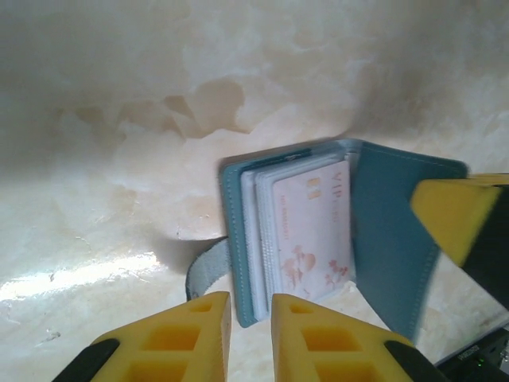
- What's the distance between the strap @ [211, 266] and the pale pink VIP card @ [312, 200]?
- Estimated: 0.067m.
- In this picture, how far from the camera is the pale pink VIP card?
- That's 0.179m.
